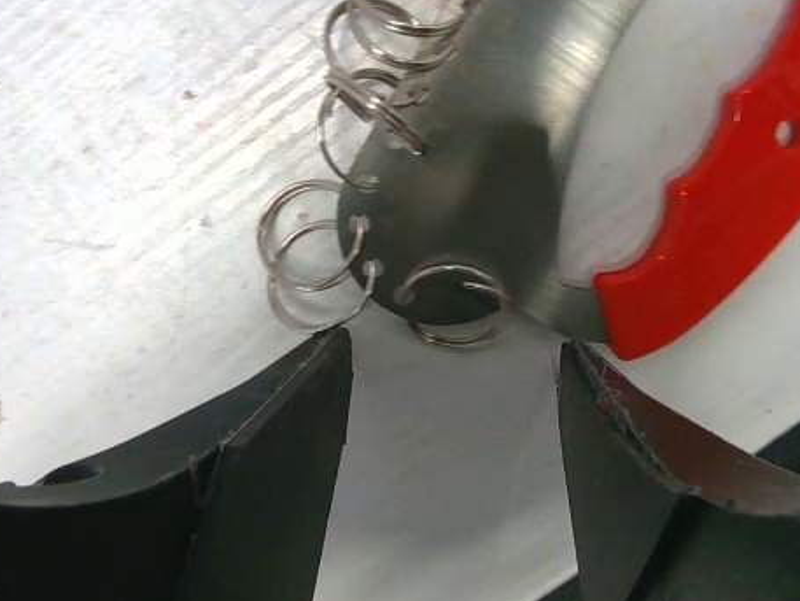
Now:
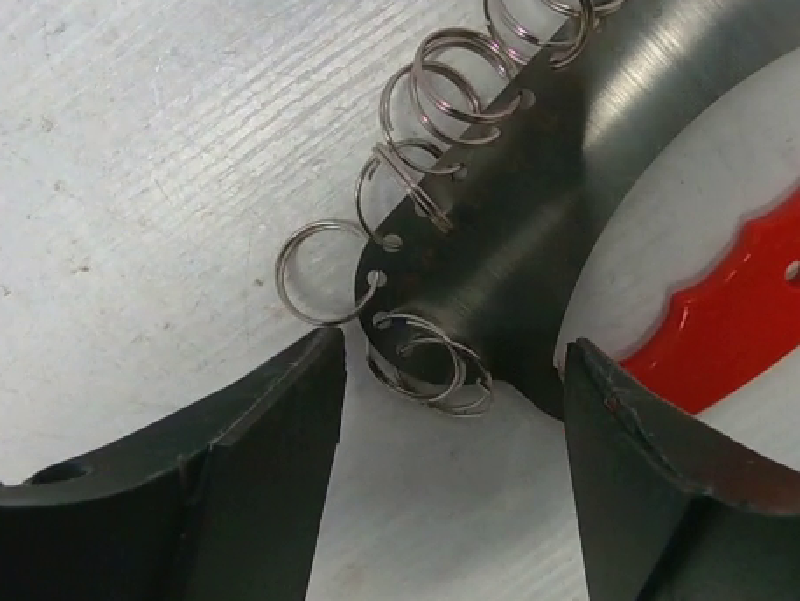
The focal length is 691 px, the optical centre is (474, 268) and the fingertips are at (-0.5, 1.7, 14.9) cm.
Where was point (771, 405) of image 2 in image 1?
[793, 273]
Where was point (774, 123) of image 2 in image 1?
out of view
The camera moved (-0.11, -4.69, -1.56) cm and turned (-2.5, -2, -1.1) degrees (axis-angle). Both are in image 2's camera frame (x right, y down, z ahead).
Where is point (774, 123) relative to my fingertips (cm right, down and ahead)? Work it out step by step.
Same point in image 1: out of view, so can't triangulate
Depth by eye ≈ 14.8 cm
Right of the camera = (x - centre x) · depth / focal length = (774 - 474) · 14.8 / 691 = 6.4 cm
Down from the camera = (y - centre y) · depth / focal length = (123 - 268) · 14.8 / 691 = -3.1 cm
Offset = (right, down, depth) - fingertips = (6.4, -3.1, 14.8) - (-0.5, 1.7, 14.9) = (6.9, -4.8, -0.1) cm
Between the fingers? no
